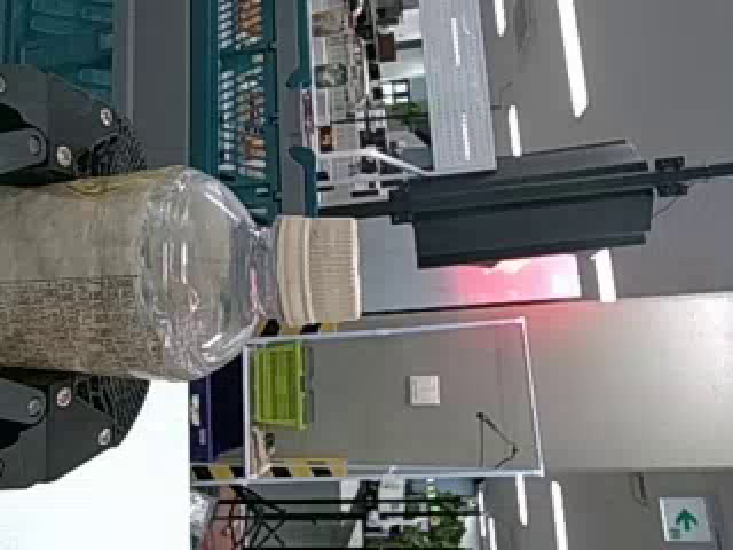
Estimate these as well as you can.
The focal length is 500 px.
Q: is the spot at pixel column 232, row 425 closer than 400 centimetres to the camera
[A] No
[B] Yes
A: [B] Yes
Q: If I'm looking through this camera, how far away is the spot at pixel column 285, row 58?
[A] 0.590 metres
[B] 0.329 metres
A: [A] 0.590 metres
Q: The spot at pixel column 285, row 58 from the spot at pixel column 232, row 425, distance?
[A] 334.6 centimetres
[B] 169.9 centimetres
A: [B] 169.9 centimetres
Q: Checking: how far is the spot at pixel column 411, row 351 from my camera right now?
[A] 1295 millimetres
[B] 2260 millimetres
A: [B] 2260 millimetres
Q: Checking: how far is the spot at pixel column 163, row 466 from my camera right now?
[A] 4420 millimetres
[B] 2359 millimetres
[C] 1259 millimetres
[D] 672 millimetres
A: [D] 672 millimetres
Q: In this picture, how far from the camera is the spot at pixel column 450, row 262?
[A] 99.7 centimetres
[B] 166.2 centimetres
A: [B] 166.2 centimetres
